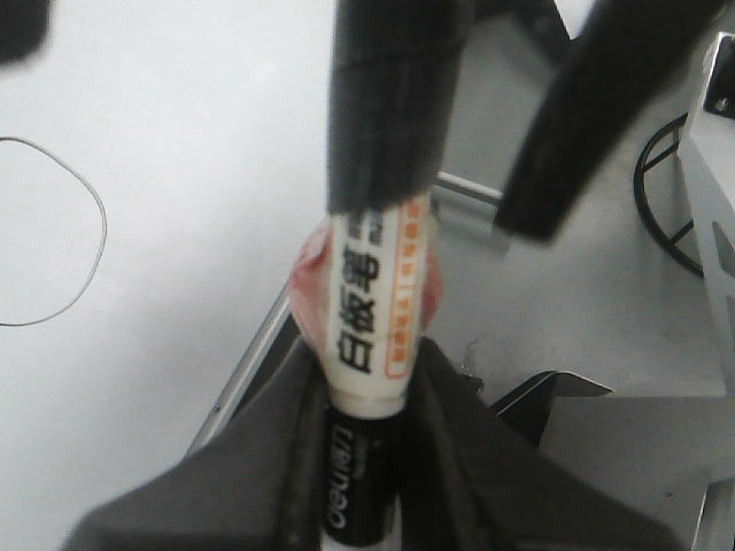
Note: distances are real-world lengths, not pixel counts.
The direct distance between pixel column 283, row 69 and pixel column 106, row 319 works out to 22.0cm.
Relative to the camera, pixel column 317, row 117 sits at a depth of 45.9cm.
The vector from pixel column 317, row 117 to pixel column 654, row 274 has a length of 96.0cm.
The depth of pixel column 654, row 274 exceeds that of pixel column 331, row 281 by 107.6cm.
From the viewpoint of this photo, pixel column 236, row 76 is 40.2cm away.
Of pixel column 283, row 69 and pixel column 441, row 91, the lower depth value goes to pixel column 441, row 91.
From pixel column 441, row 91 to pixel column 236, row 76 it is 36.0cm.
